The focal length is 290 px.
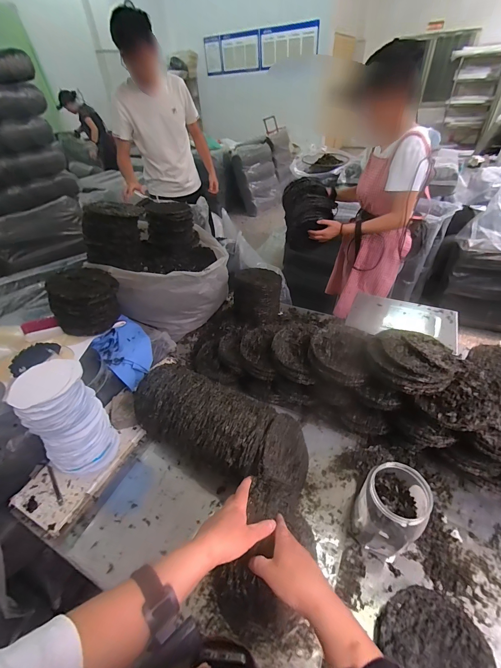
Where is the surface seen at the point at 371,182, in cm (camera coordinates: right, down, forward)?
(49.4, -61.9, 119.3)

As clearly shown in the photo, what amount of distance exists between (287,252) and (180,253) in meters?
1.010

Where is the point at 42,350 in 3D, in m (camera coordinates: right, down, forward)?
(-0.688, 0.054, 0.967)

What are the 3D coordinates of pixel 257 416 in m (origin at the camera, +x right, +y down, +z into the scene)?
(0.015, 0.195, 0.689)

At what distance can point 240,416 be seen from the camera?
68.7 cm

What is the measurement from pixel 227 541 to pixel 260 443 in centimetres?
28.0

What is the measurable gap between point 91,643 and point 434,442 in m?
0.753

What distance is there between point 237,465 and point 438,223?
1.822 meters

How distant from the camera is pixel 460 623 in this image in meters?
0.557

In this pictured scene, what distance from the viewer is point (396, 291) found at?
6.301 feet

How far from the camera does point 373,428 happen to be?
2.680 ft

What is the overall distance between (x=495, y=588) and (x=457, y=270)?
5.860 ft

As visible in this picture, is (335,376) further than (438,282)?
No

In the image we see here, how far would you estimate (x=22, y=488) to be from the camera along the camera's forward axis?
79.0 cm

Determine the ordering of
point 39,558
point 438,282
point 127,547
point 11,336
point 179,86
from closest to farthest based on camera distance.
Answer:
1. point 127,547
2. point 39,558
3. point 11,336
4. point 179,86
5. point 438,282

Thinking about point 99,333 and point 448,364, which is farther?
point 99,333

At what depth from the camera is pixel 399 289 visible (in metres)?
1.917

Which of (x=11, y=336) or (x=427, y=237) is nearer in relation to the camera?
(x=11, y=336)

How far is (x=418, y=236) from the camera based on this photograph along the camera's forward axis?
1.269m

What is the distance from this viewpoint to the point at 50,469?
0.828m

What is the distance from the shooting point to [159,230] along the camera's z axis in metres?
1.296

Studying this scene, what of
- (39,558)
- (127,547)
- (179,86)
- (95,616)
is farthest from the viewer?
(179,86)

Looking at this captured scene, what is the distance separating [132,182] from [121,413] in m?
1.323
